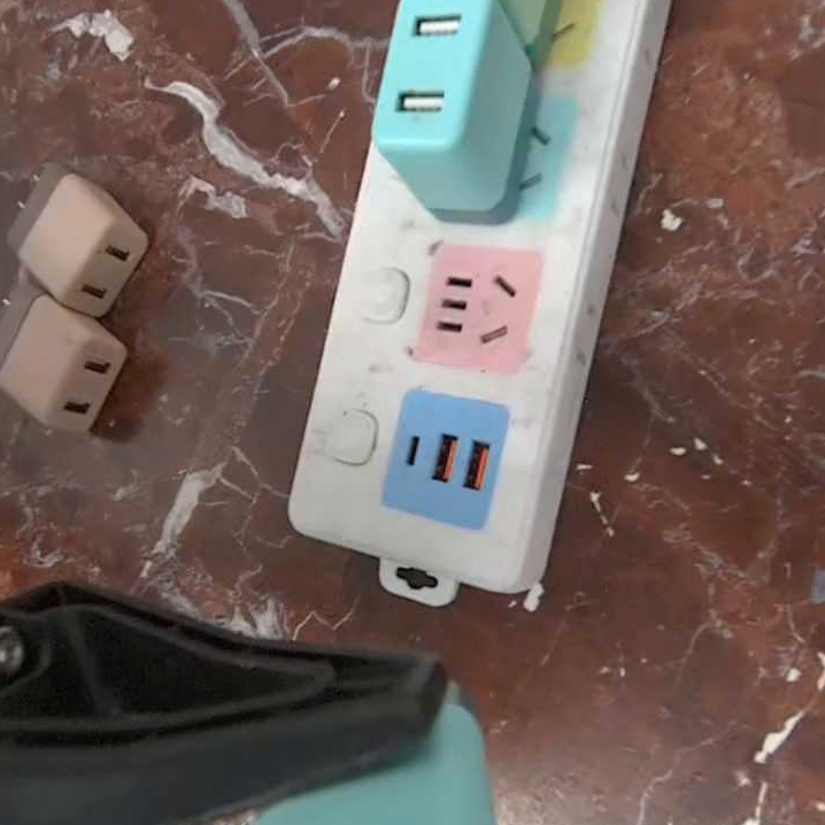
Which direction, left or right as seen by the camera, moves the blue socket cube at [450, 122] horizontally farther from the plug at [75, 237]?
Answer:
Right
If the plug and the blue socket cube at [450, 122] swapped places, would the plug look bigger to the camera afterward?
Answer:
Yes
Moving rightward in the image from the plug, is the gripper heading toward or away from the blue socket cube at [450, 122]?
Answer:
Toward
